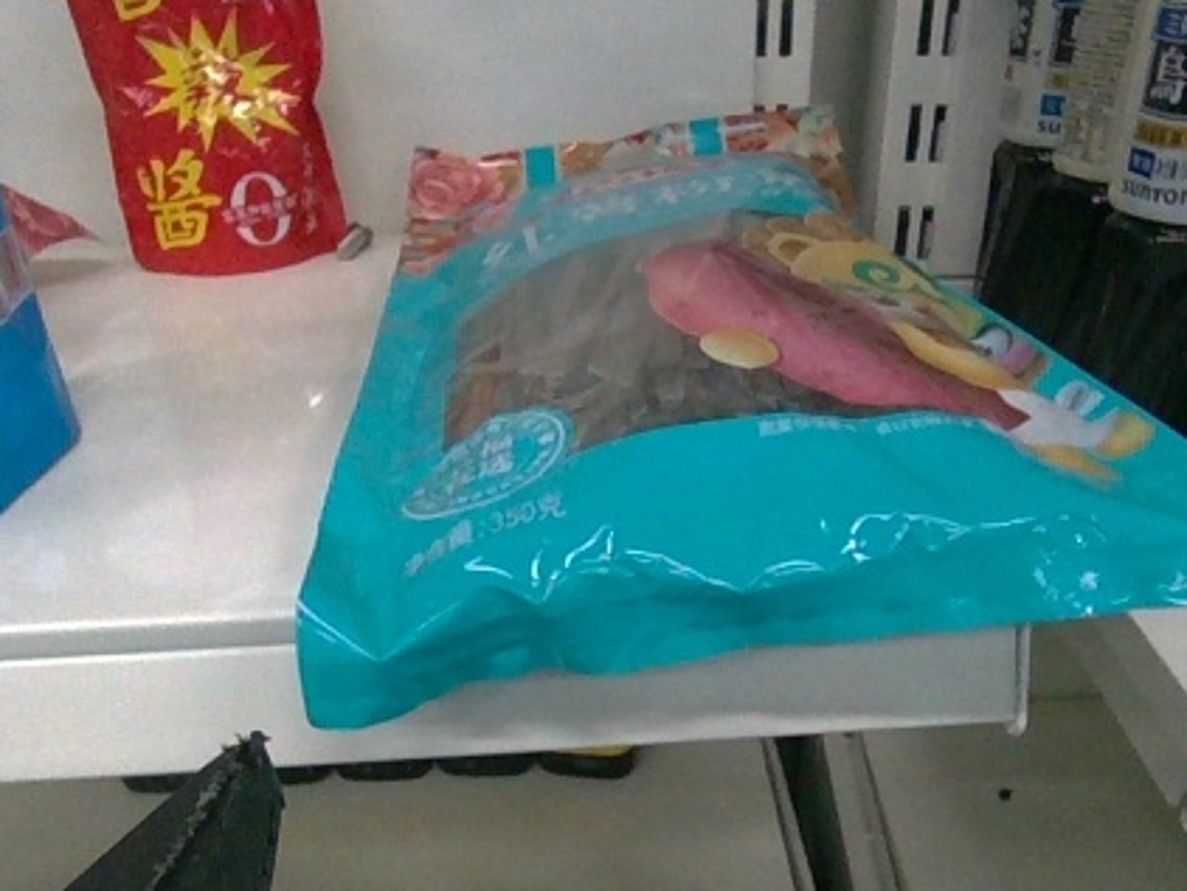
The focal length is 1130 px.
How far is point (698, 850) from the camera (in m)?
0.61
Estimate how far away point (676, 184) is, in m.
0.42
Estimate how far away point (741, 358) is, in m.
0.28
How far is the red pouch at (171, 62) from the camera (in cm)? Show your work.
Real size ≈ 9.6 cm
Endpoints: (93, 85), (318, 22)
Size in the image = √((318 - 93)² + (85 - 22)²) = 234 px
Distance from the camera = focal length × real size / size in the image = 1130 × 9.6 / 234 = 46.4 cm
